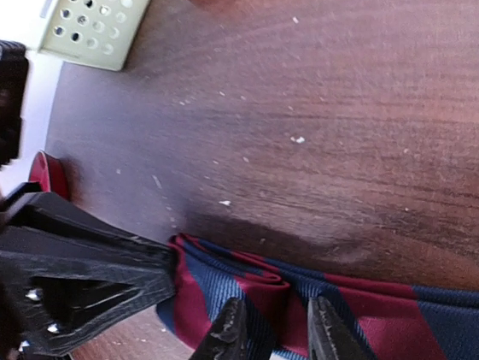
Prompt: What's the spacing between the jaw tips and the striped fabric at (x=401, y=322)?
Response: 4.3 centimetres

